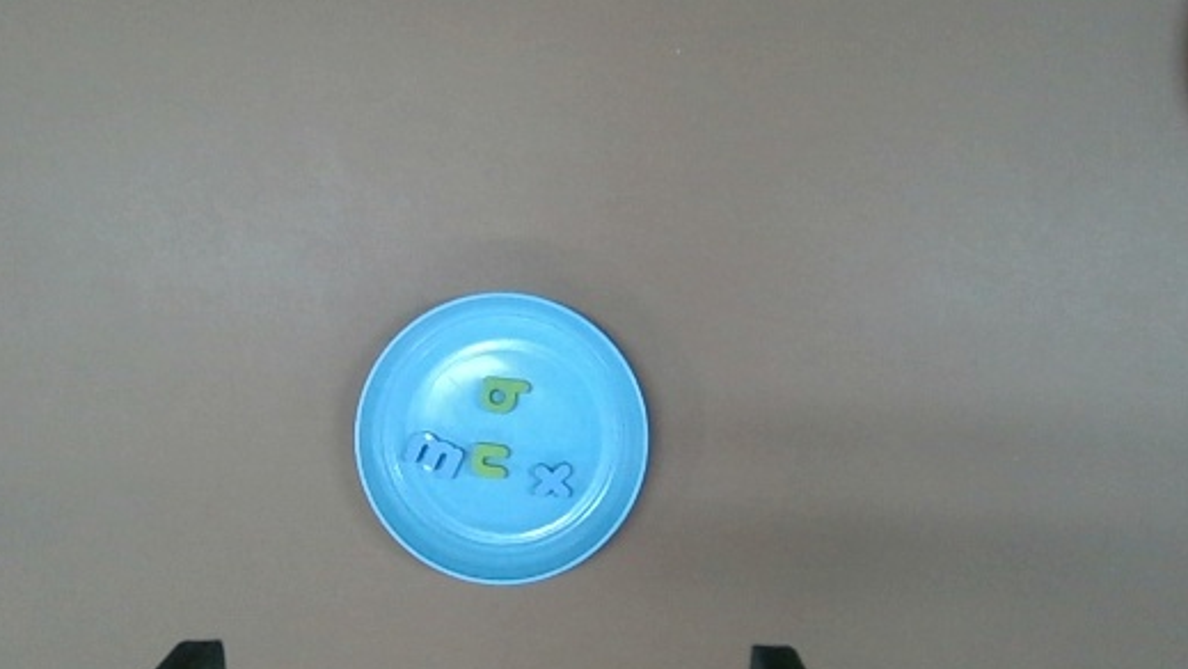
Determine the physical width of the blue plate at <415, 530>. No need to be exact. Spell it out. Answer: twenty centimetres
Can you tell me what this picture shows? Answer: A round dish holding four small letter-shaped pieces sits on a plain brownish surface, with two dark gripper tips at the bottom edge.
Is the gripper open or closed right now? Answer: It's open.
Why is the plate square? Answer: It isn't square; it's round.
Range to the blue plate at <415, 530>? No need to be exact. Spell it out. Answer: sixty-two centimetres
